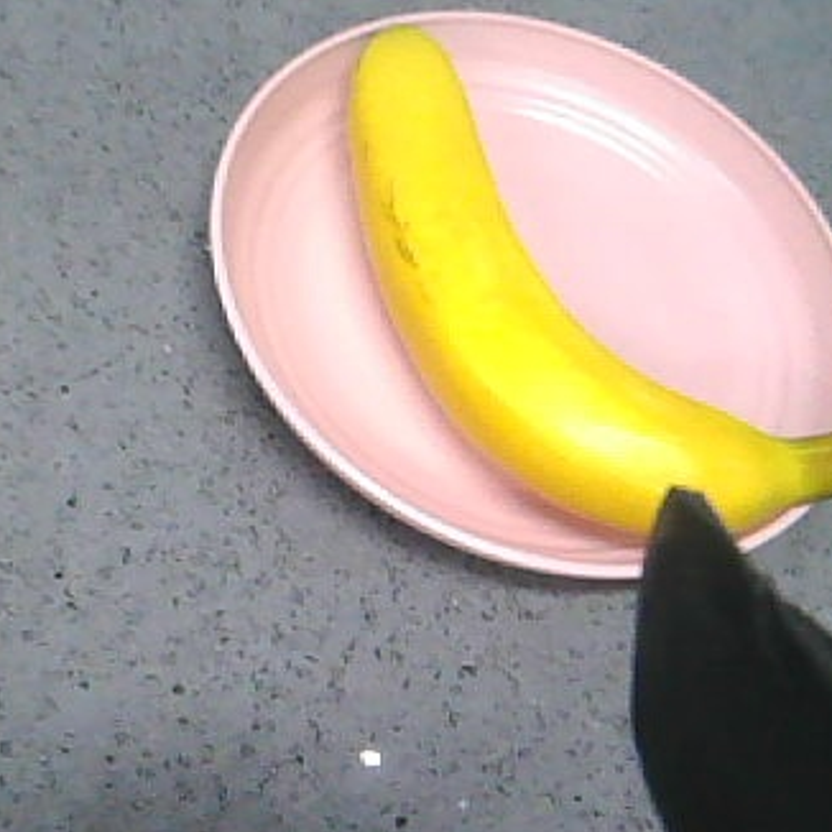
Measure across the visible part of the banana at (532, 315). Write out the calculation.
Real size ~ 15.2 cm
Opposite edges: (350, 143), (754, 525)
Size in pixels = sqrt((754 - 350)**2 + (525 - 143)**2) = 556 px
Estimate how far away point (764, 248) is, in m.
0.397
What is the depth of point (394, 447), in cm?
33.7
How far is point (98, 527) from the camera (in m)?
0.312
